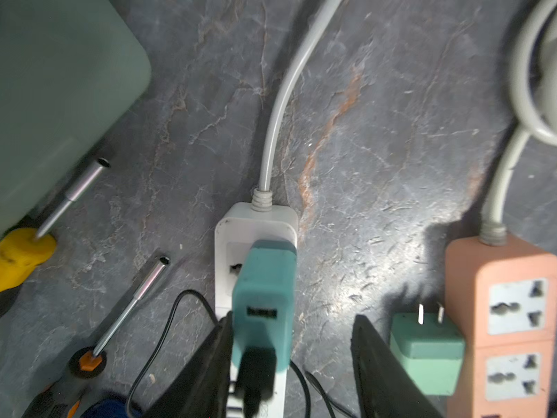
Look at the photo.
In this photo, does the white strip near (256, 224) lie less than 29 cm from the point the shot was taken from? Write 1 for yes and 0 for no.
1
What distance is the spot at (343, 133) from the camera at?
about 14.8 cm
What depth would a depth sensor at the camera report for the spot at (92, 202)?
about 17.4 cm
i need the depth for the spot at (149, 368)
about 20.7 cm
